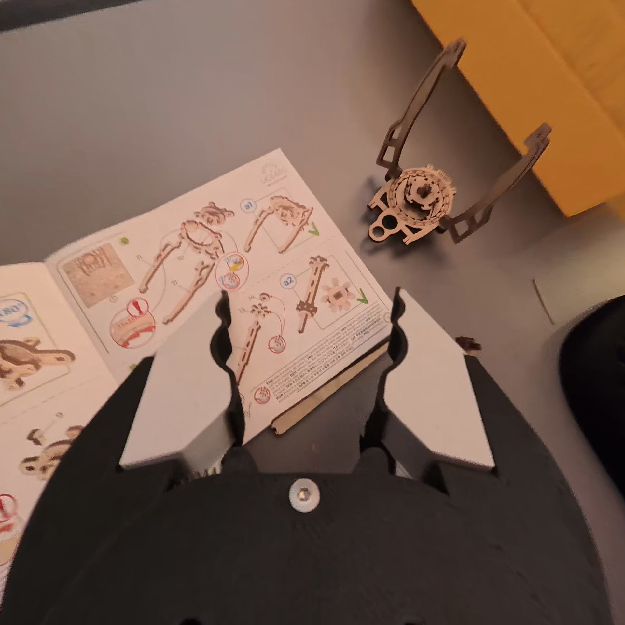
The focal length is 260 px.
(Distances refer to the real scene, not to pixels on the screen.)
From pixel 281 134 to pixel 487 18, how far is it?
6.52 inches

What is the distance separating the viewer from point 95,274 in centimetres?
14.3

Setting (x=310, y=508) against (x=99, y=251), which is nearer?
(x=310, y=508)

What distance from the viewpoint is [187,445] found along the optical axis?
0.204 ft

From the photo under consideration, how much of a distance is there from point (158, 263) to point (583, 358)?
267 millimetres

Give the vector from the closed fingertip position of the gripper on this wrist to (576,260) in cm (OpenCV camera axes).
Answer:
(19.7, -2.4, 4.3)

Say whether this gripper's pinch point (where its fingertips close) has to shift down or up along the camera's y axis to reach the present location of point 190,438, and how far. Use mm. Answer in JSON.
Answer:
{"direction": "down", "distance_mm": 45}

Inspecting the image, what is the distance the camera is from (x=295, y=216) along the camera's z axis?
0.170m

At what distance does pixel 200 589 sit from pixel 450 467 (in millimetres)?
52

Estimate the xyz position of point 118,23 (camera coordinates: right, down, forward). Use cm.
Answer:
(-13.2, -19.7, 17.8)

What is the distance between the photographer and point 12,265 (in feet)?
0.437

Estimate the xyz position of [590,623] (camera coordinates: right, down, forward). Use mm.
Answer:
(42, 46, 39)

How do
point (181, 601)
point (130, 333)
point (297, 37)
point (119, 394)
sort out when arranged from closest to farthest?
point (181, 601)
point (119, 394)
point (130, 333)
point (297, 37)

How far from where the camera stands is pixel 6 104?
0.510 feet

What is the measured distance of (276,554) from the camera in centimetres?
4.3

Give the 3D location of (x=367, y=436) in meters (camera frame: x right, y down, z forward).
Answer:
(0.031, 0.070, 0.148)

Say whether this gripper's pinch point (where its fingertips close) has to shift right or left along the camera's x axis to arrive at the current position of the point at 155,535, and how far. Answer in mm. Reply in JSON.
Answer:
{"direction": "left", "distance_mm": 26}

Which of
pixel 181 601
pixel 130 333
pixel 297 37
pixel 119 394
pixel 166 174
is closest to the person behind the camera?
pixel 181 601

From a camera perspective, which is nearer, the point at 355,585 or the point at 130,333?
the point at 355,585

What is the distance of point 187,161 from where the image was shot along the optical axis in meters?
0.166

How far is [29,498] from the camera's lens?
10.9 centimetres

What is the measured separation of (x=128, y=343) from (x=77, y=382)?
0.087ft

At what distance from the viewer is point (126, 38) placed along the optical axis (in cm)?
17.7

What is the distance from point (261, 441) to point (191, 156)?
0.583ft

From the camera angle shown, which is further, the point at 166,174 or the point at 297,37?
the point at 297,37

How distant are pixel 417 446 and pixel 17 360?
0.171m

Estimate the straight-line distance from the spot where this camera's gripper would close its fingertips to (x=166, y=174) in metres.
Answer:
0.115
